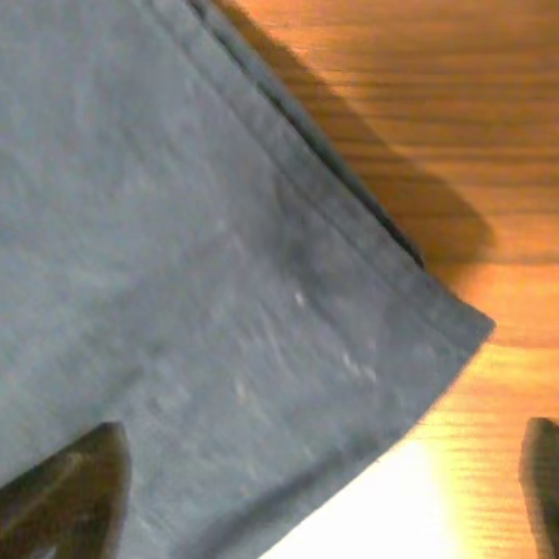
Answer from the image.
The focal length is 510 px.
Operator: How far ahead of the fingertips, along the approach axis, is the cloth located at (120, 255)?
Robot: 0.099 m
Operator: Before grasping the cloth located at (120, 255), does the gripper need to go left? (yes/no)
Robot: yes
